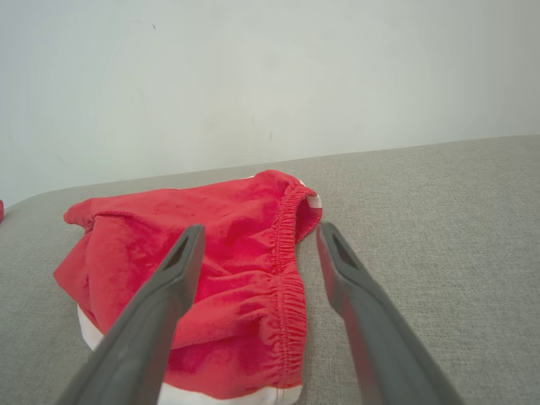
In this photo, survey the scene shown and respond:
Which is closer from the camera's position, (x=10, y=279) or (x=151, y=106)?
(x=10, y=279)

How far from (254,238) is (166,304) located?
0.182 meters

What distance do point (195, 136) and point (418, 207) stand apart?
0.525 meters

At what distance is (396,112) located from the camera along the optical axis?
0.561 m

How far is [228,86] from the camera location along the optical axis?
598 millimetres

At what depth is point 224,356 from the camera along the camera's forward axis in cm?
15.6

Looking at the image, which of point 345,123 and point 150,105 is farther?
point 150,105

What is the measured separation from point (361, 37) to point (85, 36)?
55.8 centimetres

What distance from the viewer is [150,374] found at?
2.36 inches

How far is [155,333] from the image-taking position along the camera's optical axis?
6.5cm

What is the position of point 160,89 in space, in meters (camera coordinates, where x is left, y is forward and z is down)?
(0.236, 0.625, -0.244)

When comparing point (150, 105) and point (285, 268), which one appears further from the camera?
point (150, 105)

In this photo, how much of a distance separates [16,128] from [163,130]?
1.405 feet

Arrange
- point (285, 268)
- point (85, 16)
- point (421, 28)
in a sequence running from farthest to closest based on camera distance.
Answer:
point (85, 16) → point (421, 28) → point (285, 268)

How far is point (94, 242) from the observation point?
232 millimetres

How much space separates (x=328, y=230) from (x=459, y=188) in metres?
0.258

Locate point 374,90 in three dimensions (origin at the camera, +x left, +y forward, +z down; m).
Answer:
(-0.202, 0.551, -0.213)

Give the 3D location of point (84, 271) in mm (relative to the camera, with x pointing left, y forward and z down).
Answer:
(156, 230, 58)

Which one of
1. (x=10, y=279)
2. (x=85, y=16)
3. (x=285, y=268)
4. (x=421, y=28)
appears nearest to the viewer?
(x=285, y=268)

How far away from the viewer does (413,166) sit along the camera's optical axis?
14.04 inches

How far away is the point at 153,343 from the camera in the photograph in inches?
2.48

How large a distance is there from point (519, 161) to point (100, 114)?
79.9 centimetres

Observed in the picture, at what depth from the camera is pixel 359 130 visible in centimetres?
59.0
